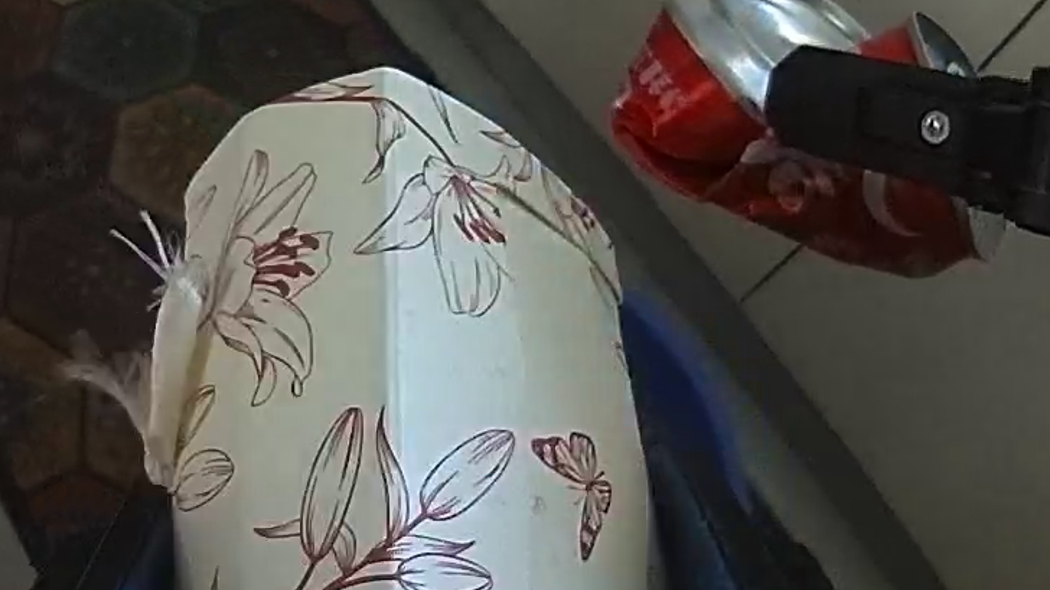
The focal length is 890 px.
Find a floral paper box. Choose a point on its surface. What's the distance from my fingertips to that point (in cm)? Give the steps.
Where the fingertips would meet: pixel (430, 459), depth: about 13.1 cm
Floral paper box: pixel (411, 429), depth: about 8.6 cm
Ahead = object depth - fingertip depth = 8.6 - 13.1 = -4.5 cm
Right of the fingertips: about -0.2 cm
Down from the fingertips: about -1.5 cm
Total distance = sqrt(ahead^2 + right^2 + down^2) = sqrt((-4.5)^2 + (-0.2)^2 + (-1.5)^2) = 4.7 cm
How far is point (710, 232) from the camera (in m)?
0.61
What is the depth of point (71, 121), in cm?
68.9
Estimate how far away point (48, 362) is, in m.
0.58
